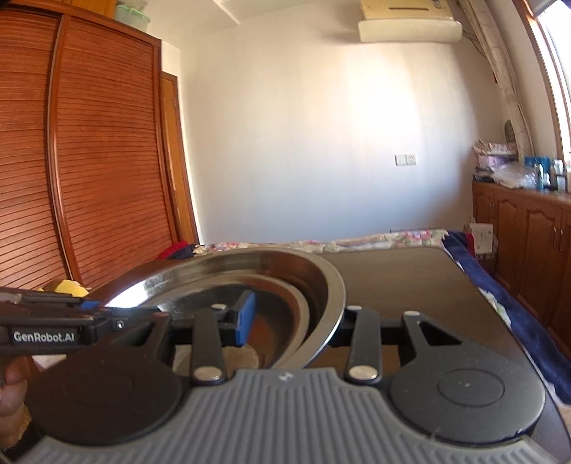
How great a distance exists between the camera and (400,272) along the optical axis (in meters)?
0.344

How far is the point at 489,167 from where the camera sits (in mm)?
1430

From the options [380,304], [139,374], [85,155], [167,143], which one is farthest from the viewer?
[167,143]

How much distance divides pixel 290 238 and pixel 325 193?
19.14 inches

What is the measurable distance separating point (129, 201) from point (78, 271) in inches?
16.98

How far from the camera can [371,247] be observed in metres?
1.238

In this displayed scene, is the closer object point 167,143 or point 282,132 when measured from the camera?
point 167,143

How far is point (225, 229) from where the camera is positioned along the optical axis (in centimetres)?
238.9

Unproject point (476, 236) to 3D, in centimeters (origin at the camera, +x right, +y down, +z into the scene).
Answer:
(138.6, 2.7, 155.5)

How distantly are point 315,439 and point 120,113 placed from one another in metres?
1.385

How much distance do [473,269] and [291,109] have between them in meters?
1.779

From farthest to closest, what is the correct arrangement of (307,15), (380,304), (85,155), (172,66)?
(172,66)
(307,15)
(85,155)
(380,304)

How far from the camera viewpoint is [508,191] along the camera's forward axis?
3.873ft

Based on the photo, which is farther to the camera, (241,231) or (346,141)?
(241,231)

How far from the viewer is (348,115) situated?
1.886 meters

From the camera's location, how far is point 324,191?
6.836 feet

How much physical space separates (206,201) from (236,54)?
1.434m

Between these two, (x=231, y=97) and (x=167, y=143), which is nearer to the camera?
(x=167, y=143)

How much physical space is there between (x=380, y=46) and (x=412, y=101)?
545mm

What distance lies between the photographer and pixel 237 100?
207.1 cm

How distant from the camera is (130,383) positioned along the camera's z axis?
0.154ft

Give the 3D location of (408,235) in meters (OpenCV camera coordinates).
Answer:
(0.634, 0.012, 1.266)

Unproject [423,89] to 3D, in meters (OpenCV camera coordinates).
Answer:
(1.090, -1.154, 1.669)
